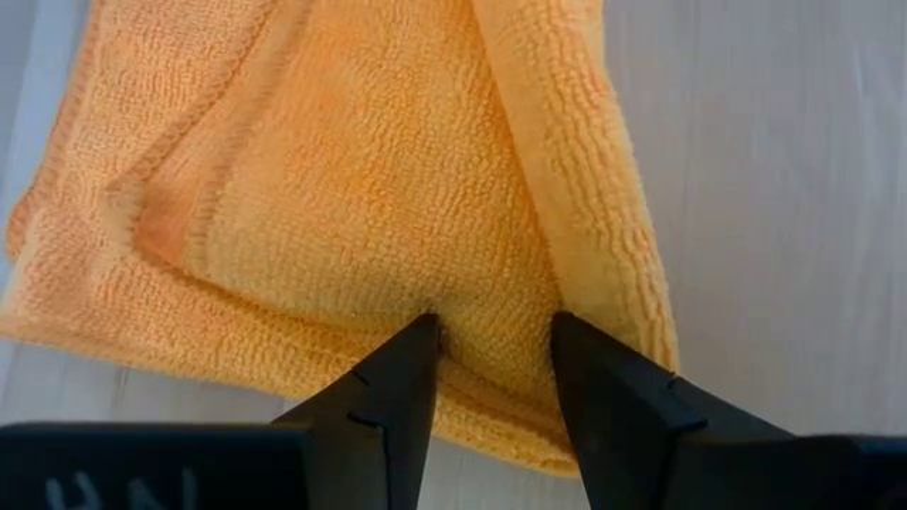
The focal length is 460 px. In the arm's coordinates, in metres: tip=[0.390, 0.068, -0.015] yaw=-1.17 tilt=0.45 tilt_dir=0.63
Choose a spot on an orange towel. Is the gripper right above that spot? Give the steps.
Orange towel: pixel (335, 167)
Where the gripper would land: (499, 340)
Error right in the picture ≈ -0.039 m
Error up in the picture ≈ 0.041 m
Picture right, in the arm's axes = (cos(yaw), sin(yaw)) = (cos(-1.17), sin(-1.17)) = (0.390, -0.921)
Picture up, in the arm's axes = (-sin(yaw), cos(yaw)) = (0.921, 0.390)
Move = error right × picture right + error up × picture up = -0.039 × (0.390, -0.921) + 0.041 × (0.921, 0.390) = (0.023, 0.052) m
Goal = tip + move = (0.390, 0.068) + (0.023, 0.052) = (0.413, 0.120) m
Distance to move = √(0.023² + 0.052²) = 0.057 m
Lined up (within 0.02 m)? 0.057 ≥ 0.02, so no
